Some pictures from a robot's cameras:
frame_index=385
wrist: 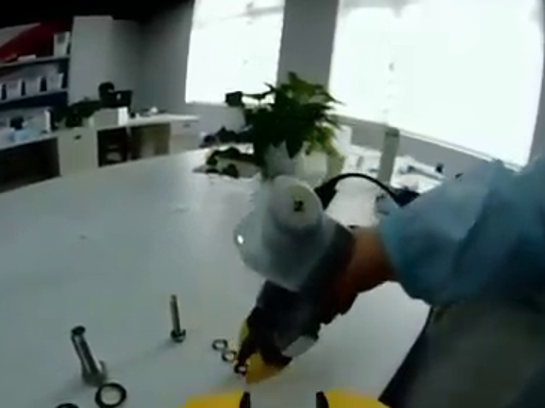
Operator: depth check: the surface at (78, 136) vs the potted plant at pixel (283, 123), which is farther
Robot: the surface at (78, 136)
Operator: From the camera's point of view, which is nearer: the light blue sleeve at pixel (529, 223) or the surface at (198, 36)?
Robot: the light blue sleeve at pixel (529, 223)
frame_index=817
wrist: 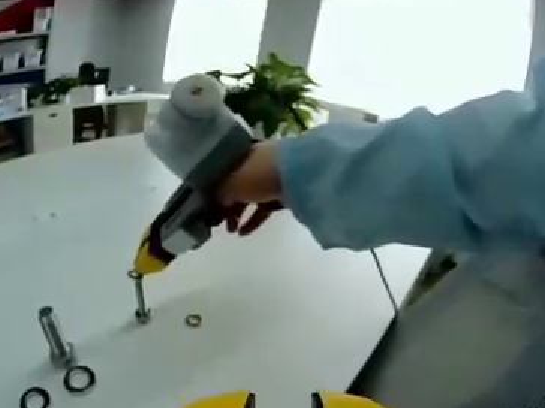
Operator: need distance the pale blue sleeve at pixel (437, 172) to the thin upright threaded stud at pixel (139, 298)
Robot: ~31 cm
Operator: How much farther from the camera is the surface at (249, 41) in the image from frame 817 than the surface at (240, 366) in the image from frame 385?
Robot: 291 cm
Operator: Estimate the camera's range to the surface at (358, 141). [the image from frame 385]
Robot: ~269 cm
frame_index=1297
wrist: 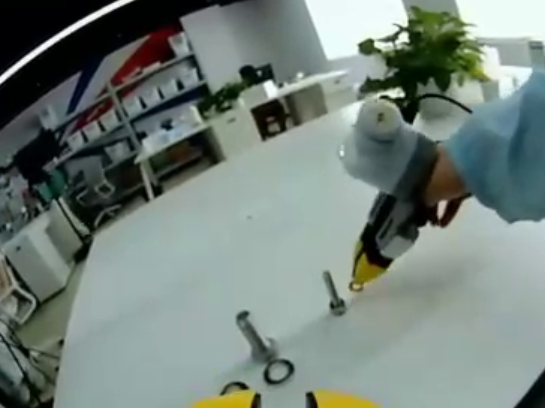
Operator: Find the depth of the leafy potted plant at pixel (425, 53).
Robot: ~78 cm
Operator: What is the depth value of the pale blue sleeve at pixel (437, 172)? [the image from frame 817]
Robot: ~18 cm
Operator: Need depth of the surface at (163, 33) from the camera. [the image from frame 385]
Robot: ~458 cm
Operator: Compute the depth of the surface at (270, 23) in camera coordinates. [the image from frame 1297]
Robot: ~517 cm
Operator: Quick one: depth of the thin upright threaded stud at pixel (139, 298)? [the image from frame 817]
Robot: ~32 cm
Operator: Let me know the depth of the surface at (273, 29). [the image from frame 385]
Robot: ~319 cm
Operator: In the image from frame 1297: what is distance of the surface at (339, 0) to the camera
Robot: ~345 cm
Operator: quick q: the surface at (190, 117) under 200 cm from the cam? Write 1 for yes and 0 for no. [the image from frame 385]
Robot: 0
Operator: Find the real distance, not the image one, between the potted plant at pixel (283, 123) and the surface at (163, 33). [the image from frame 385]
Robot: ~482 cm
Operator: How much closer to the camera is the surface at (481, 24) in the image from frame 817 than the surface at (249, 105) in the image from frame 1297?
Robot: 165 cm
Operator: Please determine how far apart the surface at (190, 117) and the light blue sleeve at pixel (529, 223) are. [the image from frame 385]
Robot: ~360 cm
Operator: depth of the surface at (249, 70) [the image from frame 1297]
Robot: ~405 cm
